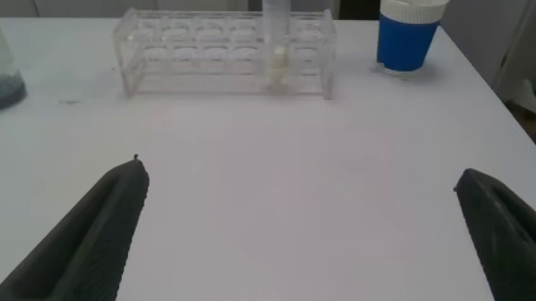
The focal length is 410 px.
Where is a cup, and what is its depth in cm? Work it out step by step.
Location: (409, 20)
Endpoints: (380, 27), (435, 30)
Apparent size = √((435 − 380)² + (30 − 27)²) = 55 px
Actual size ≈ 6.3 cm
Distance from the camera = focal length × actual size / apparent size = 410 × 6.3 / 55 = 47.0 cm
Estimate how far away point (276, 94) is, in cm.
47.5
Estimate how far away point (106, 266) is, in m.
0.10
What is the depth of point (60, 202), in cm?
34.6
